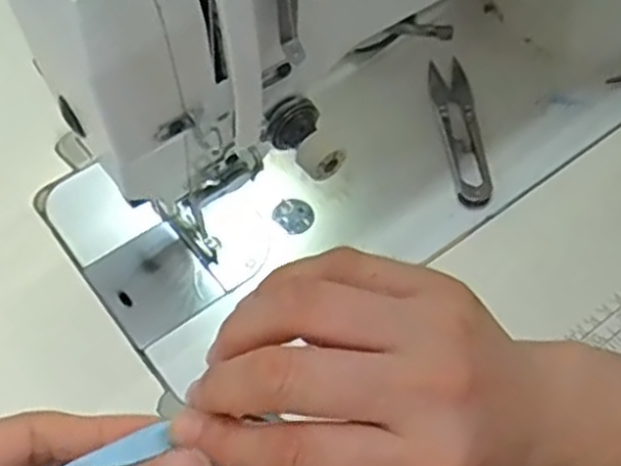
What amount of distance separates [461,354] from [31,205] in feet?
1.056

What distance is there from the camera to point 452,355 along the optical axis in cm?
22.4

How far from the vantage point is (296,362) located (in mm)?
218

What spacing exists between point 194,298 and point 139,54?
0.189 metres

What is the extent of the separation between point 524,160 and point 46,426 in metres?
0.344

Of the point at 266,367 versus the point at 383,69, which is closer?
the point at 266,367

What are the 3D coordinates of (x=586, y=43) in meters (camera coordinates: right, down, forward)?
(0.175, -0.119, 0.492)

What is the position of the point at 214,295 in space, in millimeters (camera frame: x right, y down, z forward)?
(-53, 35, 429)

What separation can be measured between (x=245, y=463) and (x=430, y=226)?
0.251m

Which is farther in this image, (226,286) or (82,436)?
(226,286)

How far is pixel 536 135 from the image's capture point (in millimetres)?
492

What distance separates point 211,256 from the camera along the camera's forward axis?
441 millimetres

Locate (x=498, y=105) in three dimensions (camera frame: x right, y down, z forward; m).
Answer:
(0.120, -0.081, 0.495)

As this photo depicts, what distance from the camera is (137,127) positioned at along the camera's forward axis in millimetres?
292

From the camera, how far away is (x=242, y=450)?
0.748ft

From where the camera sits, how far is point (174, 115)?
0.298 meters

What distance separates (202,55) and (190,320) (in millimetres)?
181

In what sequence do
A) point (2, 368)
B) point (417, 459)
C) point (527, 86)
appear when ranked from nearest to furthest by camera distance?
point (417, 459), point (2, 368), point (527, 86)

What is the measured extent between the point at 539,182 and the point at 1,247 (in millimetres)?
322

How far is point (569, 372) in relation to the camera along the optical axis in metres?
0.280

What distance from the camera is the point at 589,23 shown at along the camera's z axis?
1.569 ft

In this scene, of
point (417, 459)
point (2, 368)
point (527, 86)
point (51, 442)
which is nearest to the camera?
point (417, 459)

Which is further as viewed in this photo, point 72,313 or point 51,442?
point 72,313
